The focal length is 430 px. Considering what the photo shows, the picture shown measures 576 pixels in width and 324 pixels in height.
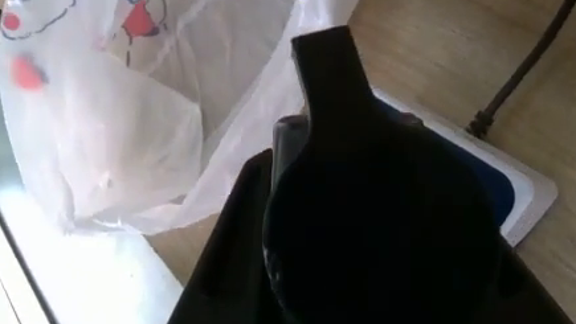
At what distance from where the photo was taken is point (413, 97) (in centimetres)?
24.9

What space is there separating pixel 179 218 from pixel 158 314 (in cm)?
142.0

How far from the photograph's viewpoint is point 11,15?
0.305 m

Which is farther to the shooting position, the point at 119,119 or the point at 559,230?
the point at 119,119

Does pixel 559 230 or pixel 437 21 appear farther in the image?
pixel 437 21

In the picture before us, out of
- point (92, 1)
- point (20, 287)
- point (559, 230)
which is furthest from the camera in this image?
point (20, 287)

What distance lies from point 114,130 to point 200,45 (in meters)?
0.108

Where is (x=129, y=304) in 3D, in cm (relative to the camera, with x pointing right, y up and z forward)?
(-61.6, -55.7, 165.9)

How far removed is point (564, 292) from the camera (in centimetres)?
19.3

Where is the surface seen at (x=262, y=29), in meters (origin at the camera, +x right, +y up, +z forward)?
(-0.018, 0.095, 0.316)

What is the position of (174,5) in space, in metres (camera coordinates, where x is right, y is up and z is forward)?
(-0.096, 0.132, 0.375)

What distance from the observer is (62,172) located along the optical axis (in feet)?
1.162

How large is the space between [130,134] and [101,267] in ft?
5.233

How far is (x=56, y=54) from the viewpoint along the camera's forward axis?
337 mm

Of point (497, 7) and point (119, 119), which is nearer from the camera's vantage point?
point (497, 7)

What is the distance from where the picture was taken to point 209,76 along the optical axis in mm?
347

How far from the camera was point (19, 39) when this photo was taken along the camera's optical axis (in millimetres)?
317

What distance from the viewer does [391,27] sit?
0.263m

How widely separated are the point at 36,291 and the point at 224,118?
2211 millimetres

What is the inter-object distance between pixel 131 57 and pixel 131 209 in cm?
15.5

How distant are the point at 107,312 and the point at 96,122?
1.610 m

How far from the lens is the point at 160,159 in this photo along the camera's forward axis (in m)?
0.356

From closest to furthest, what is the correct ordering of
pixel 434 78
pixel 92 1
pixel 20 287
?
pixel 434 78 → pixel 92 1 → pixel 20 287
